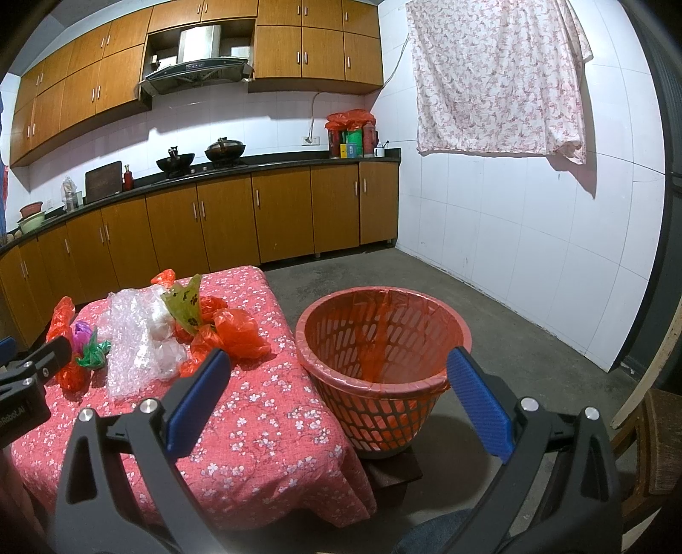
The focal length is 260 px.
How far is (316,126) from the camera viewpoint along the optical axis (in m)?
2.111

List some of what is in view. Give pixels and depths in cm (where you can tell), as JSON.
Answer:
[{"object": "flowered cloth", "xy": [495, 81], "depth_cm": 93.5}, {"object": "wooden chair", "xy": [657, 443]}, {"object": "red plastic basket", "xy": [384, 354], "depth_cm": 54.4}]

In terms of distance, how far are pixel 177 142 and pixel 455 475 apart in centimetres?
265.6

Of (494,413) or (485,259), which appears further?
(485,259)

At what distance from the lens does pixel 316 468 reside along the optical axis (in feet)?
0.694

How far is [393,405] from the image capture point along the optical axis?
11.91 inches

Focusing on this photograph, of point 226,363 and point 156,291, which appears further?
point 156,291

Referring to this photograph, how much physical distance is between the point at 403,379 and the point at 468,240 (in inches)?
49.19

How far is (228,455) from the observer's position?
7.77 inches

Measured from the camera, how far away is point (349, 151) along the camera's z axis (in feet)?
6.506

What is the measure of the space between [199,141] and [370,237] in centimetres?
169.7

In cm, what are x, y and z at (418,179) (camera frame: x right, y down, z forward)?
(58.4, -73.1, 178.9)

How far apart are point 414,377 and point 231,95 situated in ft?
7.895

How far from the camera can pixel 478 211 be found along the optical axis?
135.0cm

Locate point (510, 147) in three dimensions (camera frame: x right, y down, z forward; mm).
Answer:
(881, -675, 1019)

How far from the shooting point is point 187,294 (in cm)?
30.6

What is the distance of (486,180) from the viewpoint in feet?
4.044
